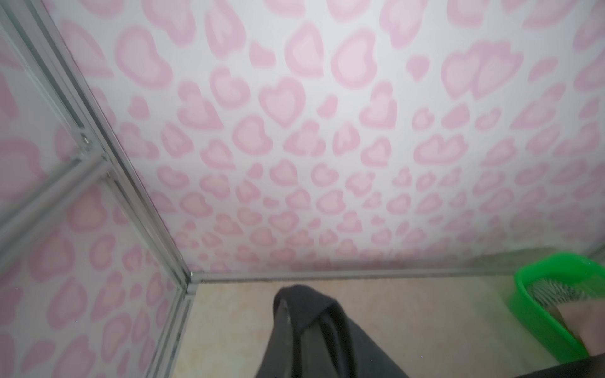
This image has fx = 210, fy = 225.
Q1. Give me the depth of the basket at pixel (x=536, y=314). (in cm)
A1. 47.1 cm

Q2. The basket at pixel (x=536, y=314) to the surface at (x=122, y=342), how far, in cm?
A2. 88.2 cm

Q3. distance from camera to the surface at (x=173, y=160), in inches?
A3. 15.4 in

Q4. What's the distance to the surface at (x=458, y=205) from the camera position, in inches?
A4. 19.5 in

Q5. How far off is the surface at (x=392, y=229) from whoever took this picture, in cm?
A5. 53.8 cm

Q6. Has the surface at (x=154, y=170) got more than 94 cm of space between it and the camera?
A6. no

